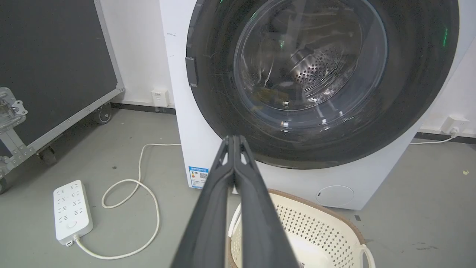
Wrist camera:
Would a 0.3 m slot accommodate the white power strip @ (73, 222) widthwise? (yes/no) Yes
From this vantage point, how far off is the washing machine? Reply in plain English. Close to 0.422 m.
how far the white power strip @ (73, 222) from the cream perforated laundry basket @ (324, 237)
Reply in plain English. That's roughly 0.775 m.
